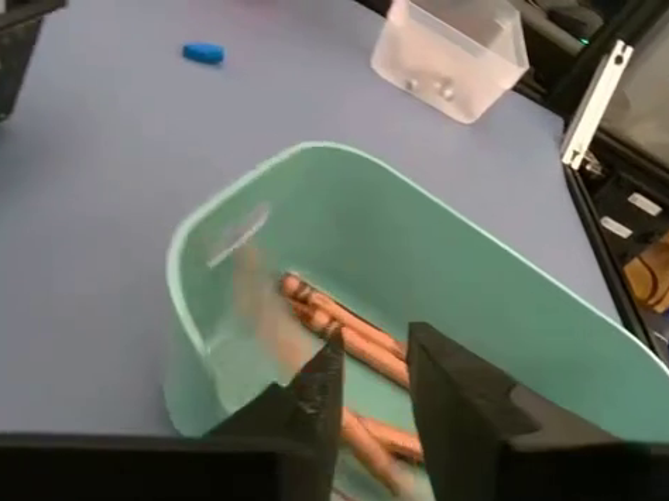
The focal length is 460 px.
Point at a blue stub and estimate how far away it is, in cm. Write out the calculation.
Pixel: (202, 51)
Edges: (182, 53), (223, 53)
Size in the image = 223 - 182 = 41 px
Actual size ~ 2.4 cm
Depth = focal length * actual size / size in the image = 460 * 2.4 / 41 = 26.9 cm
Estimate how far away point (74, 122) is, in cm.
19.8
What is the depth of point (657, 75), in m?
1.06
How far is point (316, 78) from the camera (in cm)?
34.1
